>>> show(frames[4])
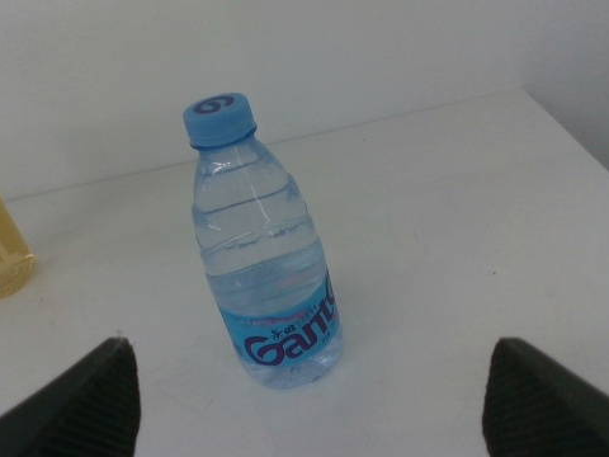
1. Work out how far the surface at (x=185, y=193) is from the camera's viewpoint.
0.578 m
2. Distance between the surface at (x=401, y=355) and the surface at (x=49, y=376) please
0.231 m
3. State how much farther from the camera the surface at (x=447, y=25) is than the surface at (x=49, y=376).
0.213 m
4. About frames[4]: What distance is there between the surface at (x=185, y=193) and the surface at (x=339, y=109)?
0.191 m
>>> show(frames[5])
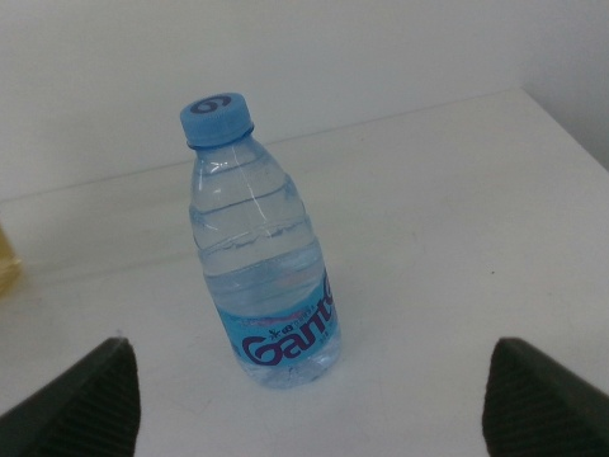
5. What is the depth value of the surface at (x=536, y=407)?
0.099 m
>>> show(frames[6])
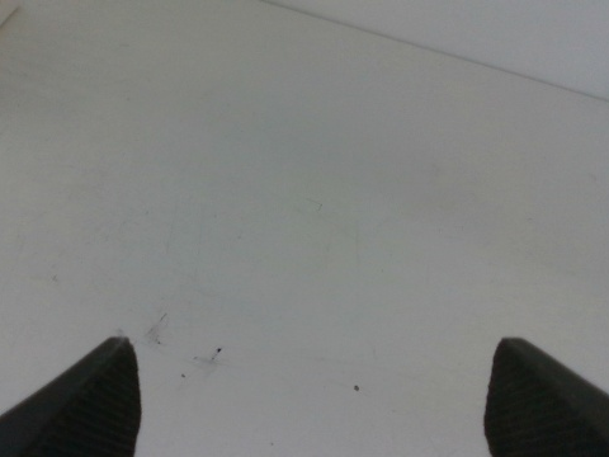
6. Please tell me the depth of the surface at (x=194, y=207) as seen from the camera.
0.485 m
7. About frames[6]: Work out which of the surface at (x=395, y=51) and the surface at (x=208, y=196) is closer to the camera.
The surface at (x=208, y=196)
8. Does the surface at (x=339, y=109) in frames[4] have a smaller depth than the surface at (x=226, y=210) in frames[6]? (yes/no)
No
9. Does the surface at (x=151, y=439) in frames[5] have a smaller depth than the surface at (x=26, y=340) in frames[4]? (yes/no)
Yes
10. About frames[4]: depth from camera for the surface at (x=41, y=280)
0.487 m
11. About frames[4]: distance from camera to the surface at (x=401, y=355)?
0.331 m
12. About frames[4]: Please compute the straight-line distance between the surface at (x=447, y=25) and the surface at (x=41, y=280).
0.457 m
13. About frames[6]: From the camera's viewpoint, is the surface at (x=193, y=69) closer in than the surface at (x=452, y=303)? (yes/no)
No
